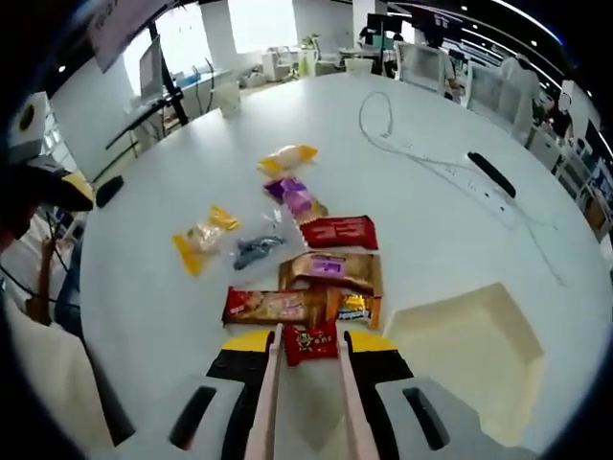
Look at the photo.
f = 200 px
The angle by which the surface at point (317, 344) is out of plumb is 84°.
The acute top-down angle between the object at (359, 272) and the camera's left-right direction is 5°.
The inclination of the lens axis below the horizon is 54°.
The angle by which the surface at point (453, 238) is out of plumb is 90°.
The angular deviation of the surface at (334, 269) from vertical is 85°.
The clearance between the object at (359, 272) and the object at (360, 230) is 10 mm.
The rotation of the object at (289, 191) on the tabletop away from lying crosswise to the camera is 54°.
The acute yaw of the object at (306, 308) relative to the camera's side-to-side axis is 1°.
